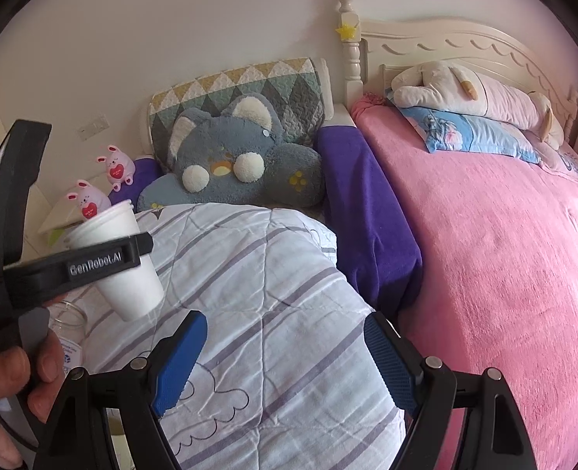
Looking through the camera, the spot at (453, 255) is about 14.9 inches away.
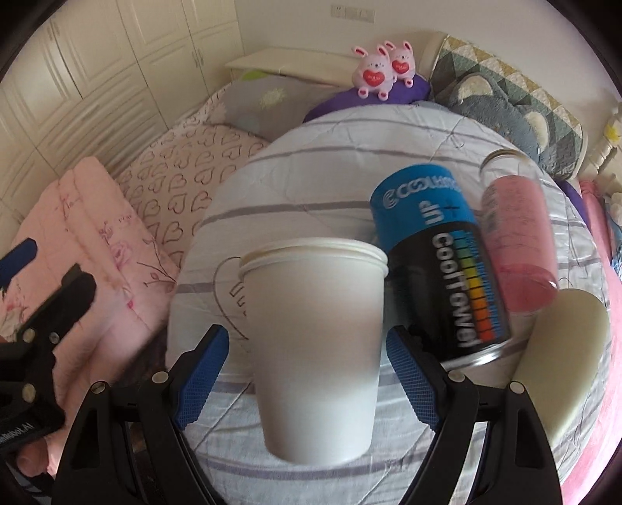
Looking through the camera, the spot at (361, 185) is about 7.5 inches away.
